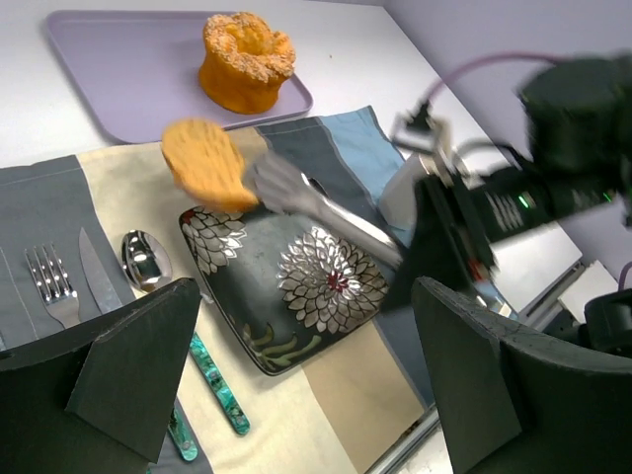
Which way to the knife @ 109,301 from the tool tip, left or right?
left
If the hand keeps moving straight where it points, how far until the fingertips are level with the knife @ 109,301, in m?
roughly 0.094 m
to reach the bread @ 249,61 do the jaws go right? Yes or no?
no
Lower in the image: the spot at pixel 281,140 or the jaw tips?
the jaw tips
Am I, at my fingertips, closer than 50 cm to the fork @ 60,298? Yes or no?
yes
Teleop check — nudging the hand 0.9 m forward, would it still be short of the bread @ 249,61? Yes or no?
no
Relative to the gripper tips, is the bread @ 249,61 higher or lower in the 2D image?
higher
